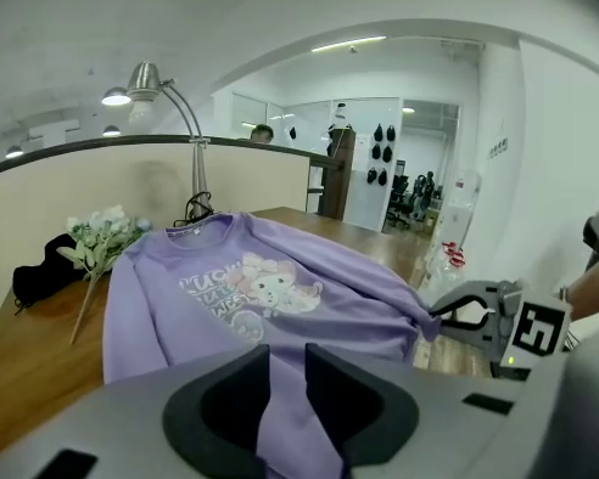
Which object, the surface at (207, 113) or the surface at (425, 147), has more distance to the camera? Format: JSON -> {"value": "surface at (425, 147)"}
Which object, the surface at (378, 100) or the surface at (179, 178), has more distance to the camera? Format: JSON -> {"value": "surface at (378, 100)"}
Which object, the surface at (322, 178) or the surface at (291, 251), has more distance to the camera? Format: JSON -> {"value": "surface at (322, 178)"}
